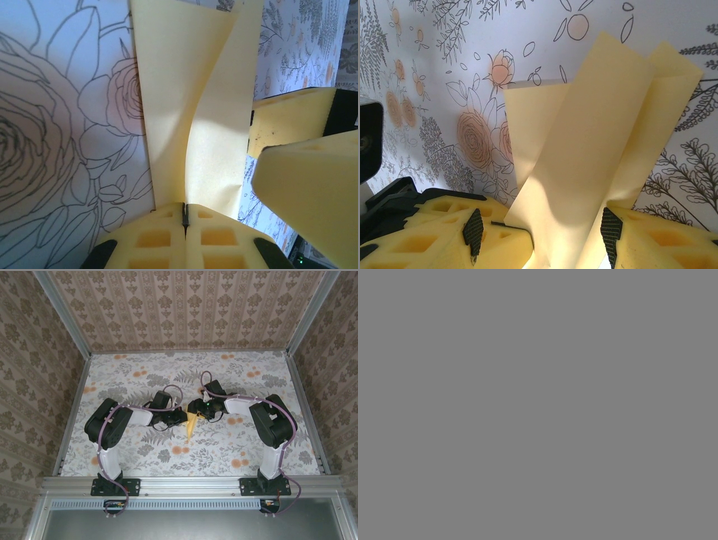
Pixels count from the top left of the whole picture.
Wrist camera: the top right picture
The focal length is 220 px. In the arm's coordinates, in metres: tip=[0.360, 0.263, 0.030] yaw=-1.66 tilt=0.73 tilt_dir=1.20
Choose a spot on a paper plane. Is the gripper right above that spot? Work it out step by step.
Paper plane: pixel (595, 129)
Going straight down, the gripper lands at: (558, 206)
Offset right in the image: about 0.016 m
Offset up in the image: about 0.039 m
Image right, in the arm's axes = (cos(yaw), sin(yaw)) = (cos(-1.66), sin(-1.66)) = (-0.089, -0.996)
Image up, in the arm's axes = (-sin(yaw), cos(yaw)) = (0.996, -0.089)
Move = offset right * image right + offset up * image up = 0.016 * (-0.089, -0.996) + 0.039 * (0.996, -0.089) = (0.037, -0.019) m
Goal = tip + move = (0.360, 0.263) + (0.037, -0.019) = (0.397, 0.244) m
Length of the move = sqrt(0.037^2 + (-0.019)^2) = 0.042 m
Lined up (within 0.02 m)? 0.042 >= 0.02, so no
